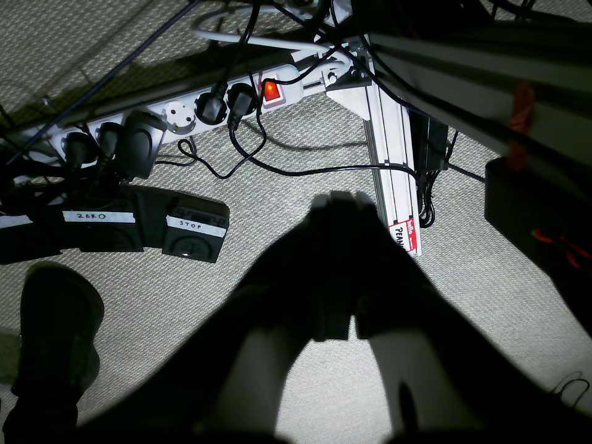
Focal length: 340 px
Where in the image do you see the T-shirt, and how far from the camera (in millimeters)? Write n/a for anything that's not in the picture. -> n/a
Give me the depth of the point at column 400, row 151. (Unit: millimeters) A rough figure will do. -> 516
